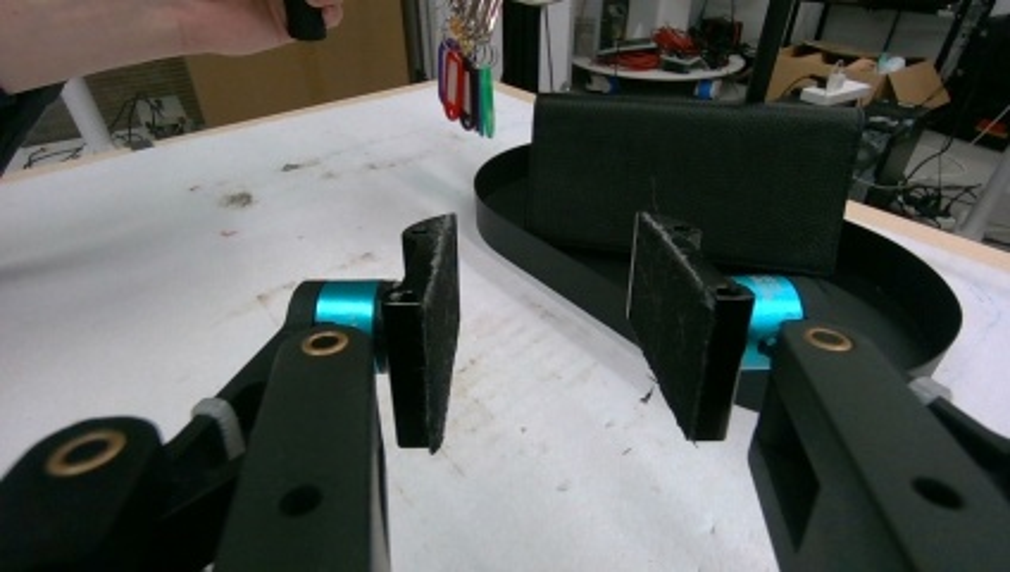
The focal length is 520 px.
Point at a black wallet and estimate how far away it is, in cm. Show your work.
Position in the image: (737, 170)
Endpoints: (530, 167), (845, 192)
Size in pixels = sqrt((845 - 530)^2 + (192 - 167)^2) = 316 px
Physical size ≈ 18.2 cm
Distance = focal length * physical size / size in pixels = 520 * 18.2 / 316 = 29.9 cm
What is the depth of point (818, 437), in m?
0.061
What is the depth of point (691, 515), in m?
0.192
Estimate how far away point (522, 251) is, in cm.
31.5
